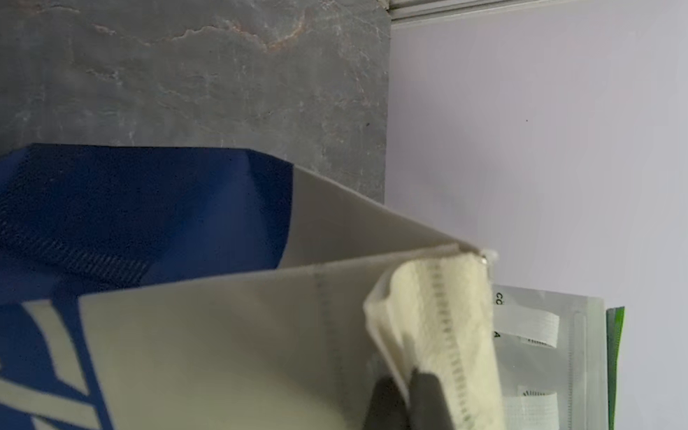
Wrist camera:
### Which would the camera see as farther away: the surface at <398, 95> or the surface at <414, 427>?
the surface at <398, 95>

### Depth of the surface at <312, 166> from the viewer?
50.3cm

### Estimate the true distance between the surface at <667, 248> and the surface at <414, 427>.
60.0cm

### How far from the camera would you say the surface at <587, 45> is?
58.6cm

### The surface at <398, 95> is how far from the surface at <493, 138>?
16.4cm

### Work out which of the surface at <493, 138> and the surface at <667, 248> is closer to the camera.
the surface at <667, 248>

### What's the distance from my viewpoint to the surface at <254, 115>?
42.1cm

